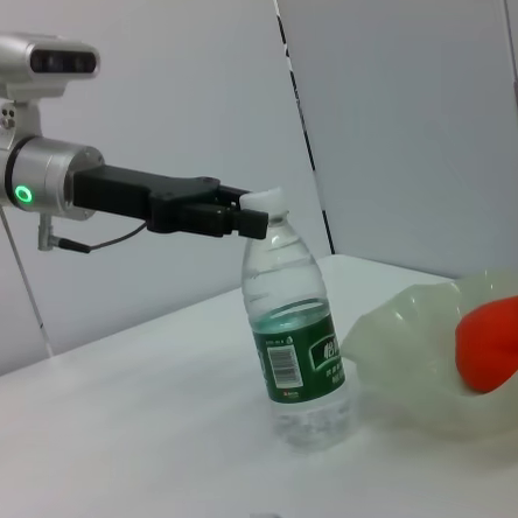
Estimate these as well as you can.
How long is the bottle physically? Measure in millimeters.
189 mm.

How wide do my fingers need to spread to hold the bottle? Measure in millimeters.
56 mm.

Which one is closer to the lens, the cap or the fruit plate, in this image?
The cap.

